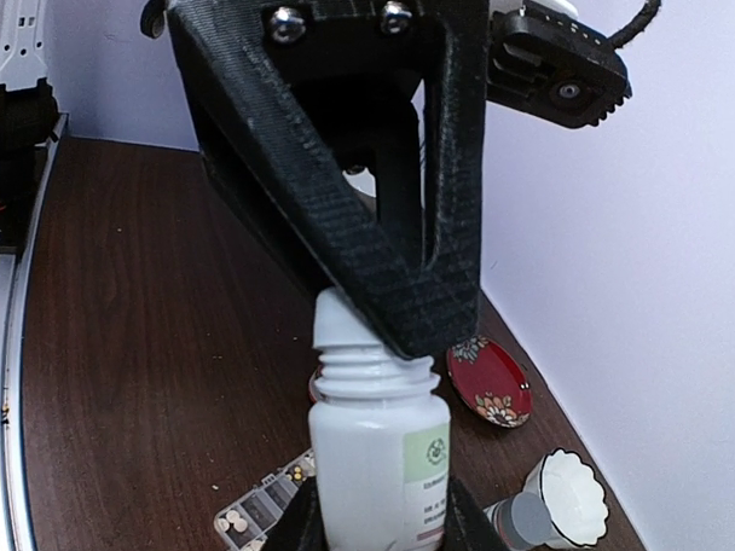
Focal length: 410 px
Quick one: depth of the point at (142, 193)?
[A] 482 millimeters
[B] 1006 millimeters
A
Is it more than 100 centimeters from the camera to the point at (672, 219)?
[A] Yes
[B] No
B
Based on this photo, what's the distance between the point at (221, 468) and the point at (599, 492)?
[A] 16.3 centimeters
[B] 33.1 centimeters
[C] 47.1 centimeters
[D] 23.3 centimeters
C
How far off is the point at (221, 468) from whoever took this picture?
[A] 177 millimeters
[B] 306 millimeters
B
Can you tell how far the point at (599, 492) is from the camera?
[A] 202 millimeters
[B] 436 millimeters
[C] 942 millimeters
B
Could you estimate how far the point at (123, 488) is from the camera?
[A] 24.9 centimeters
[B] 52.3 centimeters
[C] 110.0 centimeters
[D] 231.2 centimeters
A
